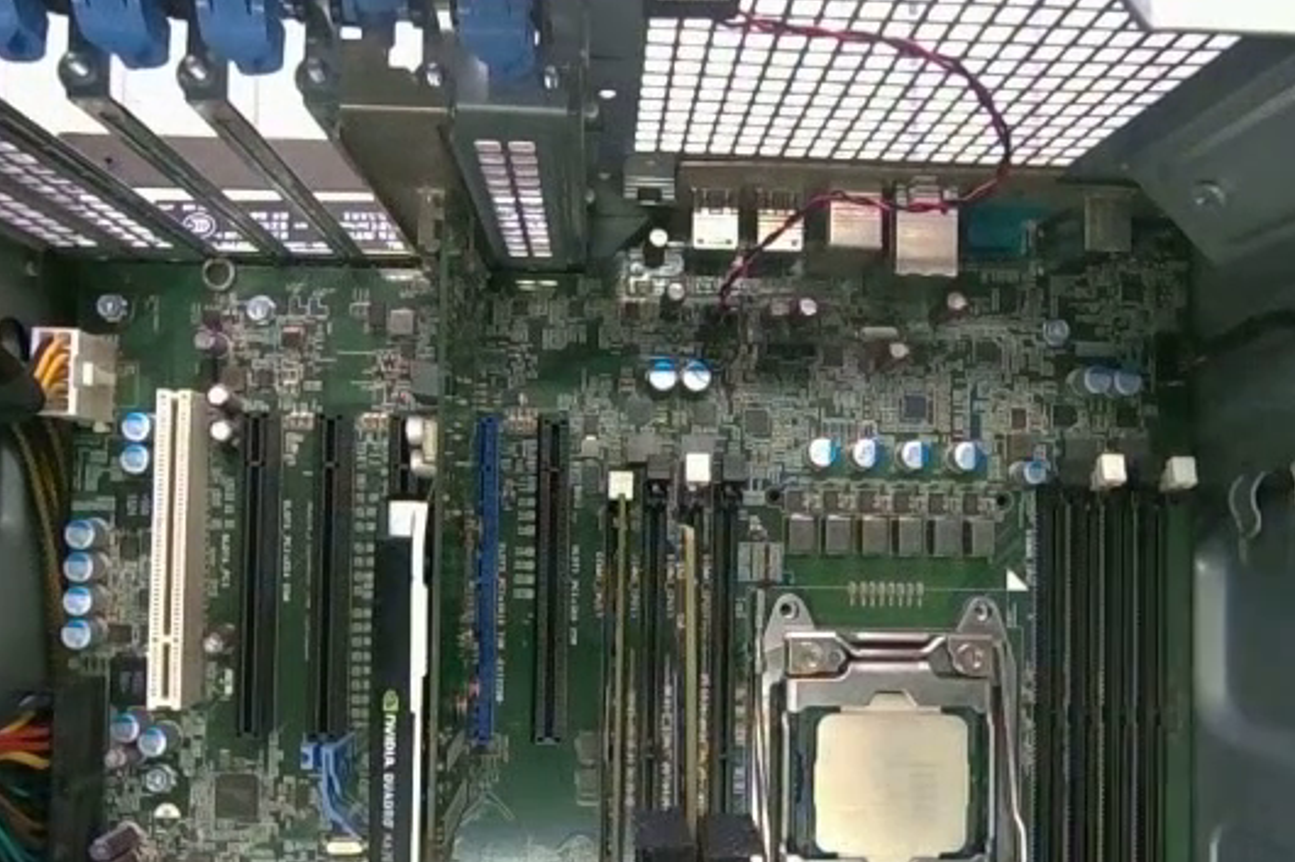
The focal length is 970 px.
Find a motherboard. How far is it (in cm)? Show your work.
Pixel: (572, 555)
Endpoints: (74, 663), (1169, 604)
Apparent span = sqrt((1169 - 74)**2 + (663 - 604)**2) = 1097 px
True span ~ 30.9 cm
Depth = focal length * true span / apparent span = 970 * 30.9 / 1097 = 27.3 cm
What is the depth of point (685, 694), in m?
0.270
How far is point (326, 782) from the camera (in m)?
0.256
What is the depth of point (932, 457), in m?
0.279
